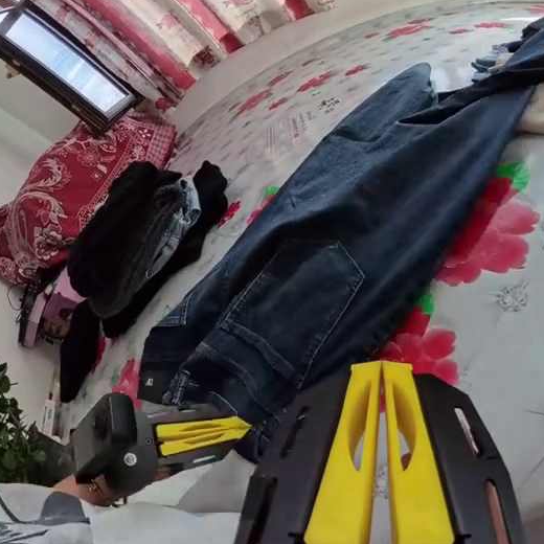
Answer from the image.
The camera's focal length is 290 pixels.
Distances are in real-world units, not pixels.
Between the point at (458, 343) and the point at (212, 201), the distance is 39 inches.
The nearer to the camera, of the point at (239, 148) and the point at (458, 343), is the point at (458, 343).
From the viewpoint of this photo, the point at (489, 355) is 13 inches away.
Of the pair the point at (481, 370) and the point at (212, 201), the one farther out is the point at (212, 201).
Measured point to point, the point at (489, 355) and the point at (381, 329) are 7 inches apart.
